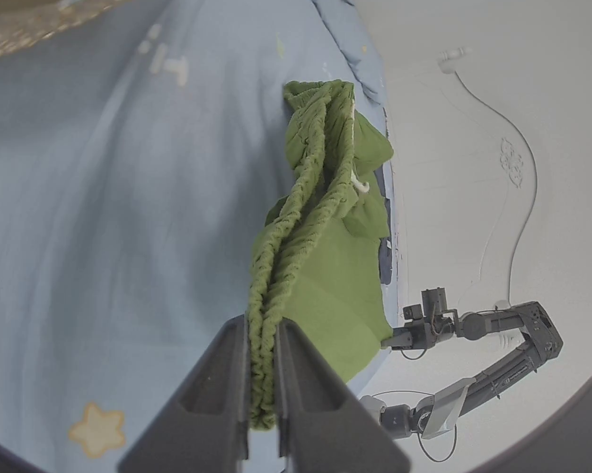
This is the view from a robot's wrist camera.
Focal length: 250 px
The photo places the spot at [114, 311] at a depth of 11.0 centimeters.
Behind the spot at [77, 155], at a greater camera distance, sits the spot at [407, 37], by 114.8 centimeters.
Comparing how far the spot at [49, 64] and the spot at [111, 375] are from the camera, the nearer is the spot at [49, 64].
